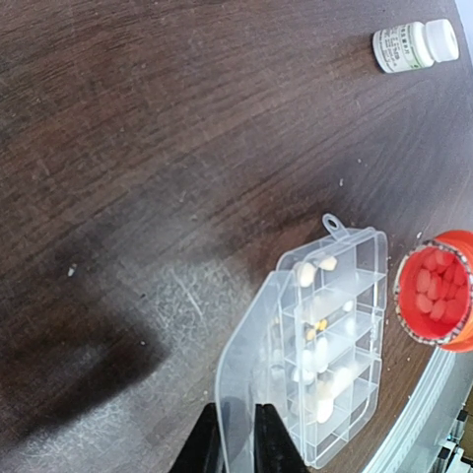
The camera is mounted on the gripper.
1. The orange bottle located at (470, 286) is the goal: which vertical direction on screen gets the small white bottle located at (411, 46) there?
Down.
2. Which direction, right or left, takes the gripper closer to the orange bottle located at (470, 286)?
Right.
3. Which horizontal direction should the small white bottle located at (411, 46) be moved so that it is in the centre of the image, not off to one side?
Left.
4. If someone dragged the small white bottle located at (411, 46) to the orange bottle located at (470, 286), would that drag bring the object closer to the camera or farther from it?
Closer.
